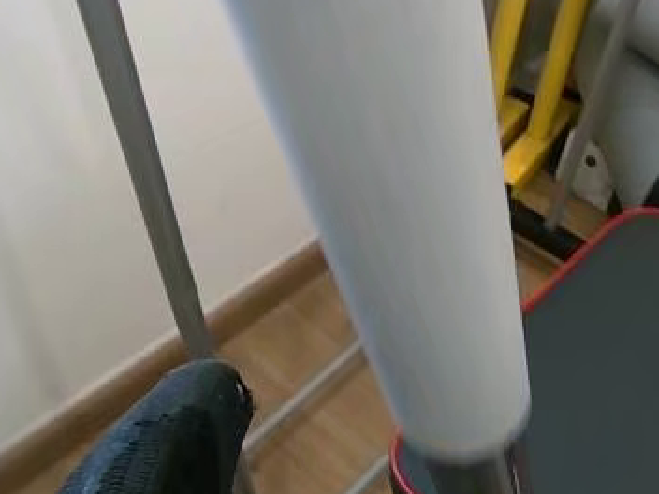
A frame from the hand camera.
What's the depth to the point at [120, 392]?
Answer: It's about 92.5 cm away.
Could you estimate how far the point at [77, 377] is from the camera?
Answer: I'd say 87.8 cm.
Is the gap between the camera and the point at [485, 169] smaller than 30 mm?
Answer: no
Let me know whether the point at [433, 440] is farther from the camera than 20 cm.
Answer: no
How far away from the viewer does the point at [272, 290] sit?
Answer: I'd say 103.7 cm.
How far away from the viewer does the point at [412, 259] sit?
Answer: Its depth is about 7.1 cm.
